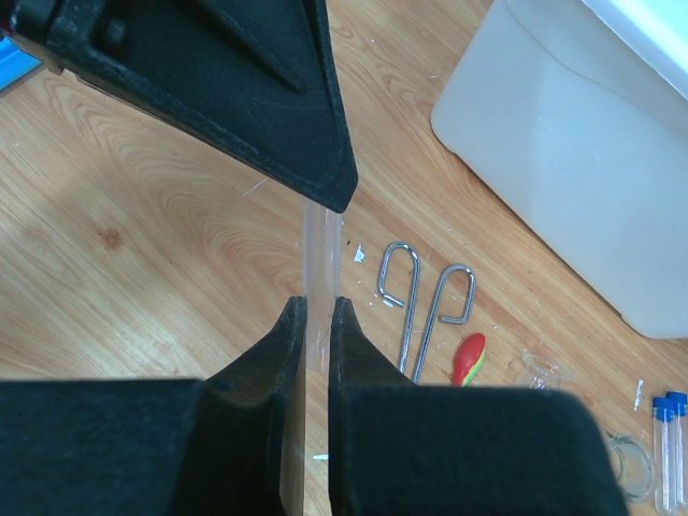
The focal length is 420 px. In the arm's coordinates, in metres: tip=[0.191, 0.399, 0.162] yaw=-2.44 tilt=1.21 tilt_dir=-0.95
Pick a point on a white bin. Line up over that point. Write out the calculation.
White bin: pixel (562, 104)
Going straight down, the gripper lands at: (286, 353)
Error right in the picture ~ 0.151 m
Error up in the picture ~ 0.141 m
Picture right, in the arm's axes = (cos(yaw), sin(yaw)) = (cos(-2.44), sin(-2.44)) = (-0.764, -0.645)
Picture up, in the arm's axes = (-sin(yaw), cos(yaw)) = (0.645, -0.764)
Move = error right * picture right + error up * picture up = 0.151 * (-0.764, -0.645) + 0.141 * (0.645, -0.764) = (-0.024, -0.205) m
Target = tip + move = (0.191, 0.399) + (-0.024, -0.205) = (0.167, 0.194) m
Length of the move = sqrt((-0.024)**2 + (-0.205)**2) = 0.206 m
Lined up before moving (within 0.02 m)? 0.206 >= 0.02, so no
